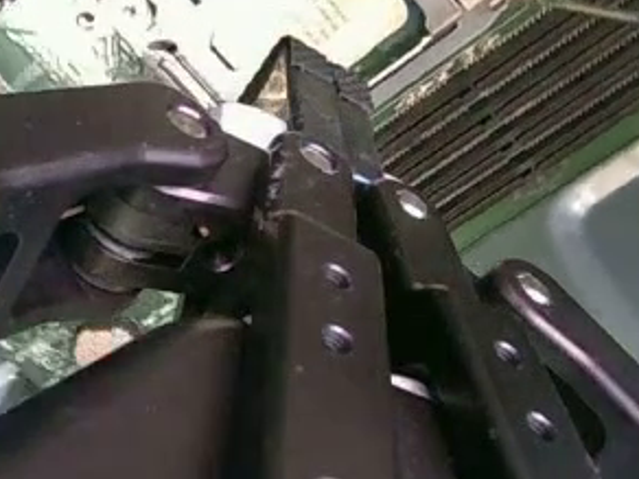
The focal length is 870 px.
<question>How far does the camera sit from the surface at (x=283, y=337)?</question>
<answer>about 8.3 cm</answer>
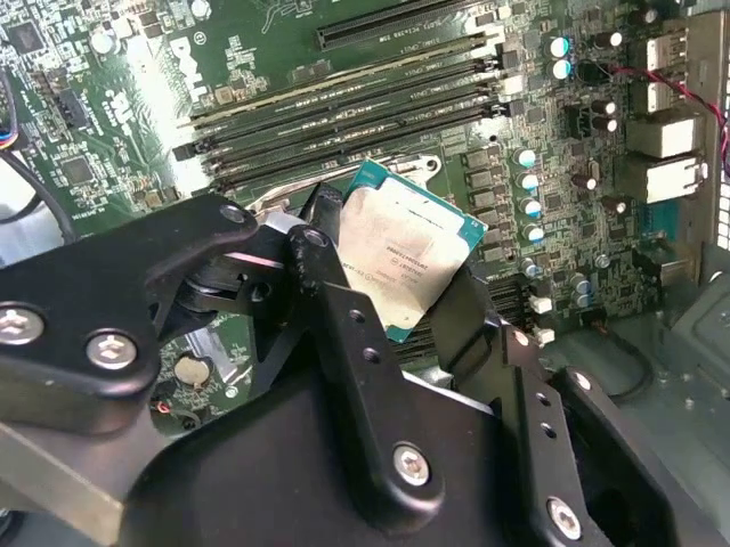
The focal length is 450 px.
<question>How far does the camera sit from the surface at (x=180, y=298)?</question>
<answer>about 10.1 cm</answer>
